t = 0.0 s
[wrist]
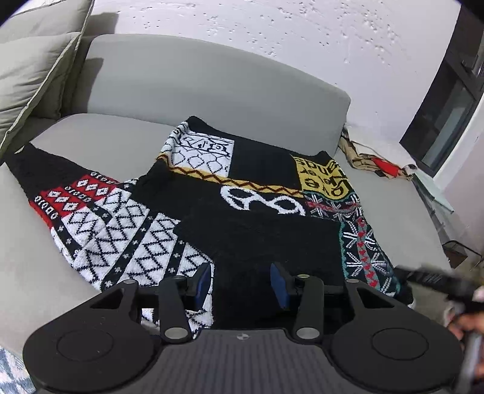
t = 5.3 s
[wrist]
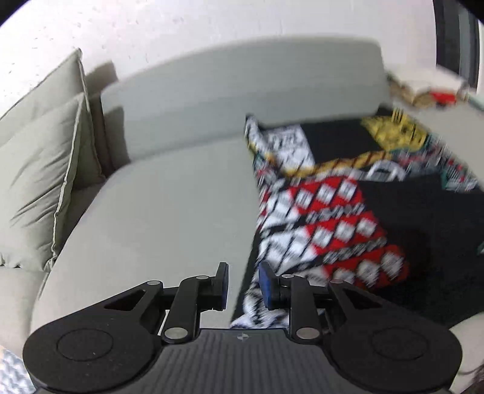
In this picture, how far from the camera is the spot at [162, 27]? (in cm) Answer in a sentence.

Its depth is about 50.1 cm.

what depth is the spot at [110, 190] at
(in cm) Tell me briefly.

Somewhere near 51.5 cm.

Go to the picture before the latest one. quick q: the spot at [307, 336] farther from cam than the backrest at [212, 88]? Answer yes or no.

No.

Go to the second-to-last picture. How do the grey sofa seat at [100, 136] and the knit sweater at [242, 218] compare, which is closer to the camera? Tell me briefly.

The knit sweater.

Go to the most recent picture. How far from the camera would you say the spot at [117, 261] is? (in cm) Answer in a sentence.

It's roughly 32.4 cm from the lens.

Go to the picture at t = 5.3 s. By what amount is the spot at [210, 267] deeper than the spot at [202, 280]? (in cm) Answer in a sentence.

The spot at [210, 267] sits 18.5 cm further back.

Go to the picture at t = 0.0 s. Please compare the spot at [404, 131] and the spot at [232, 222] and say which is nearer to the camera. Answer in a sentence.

Pretty sure it's the spot at [232, 222].

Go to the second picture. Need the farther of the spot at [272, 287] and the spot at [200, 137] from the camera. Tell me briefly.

Probably the spot at [200, 137].

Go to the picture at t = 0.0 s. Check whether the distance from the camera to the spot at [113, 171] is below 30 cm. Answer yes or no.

No.

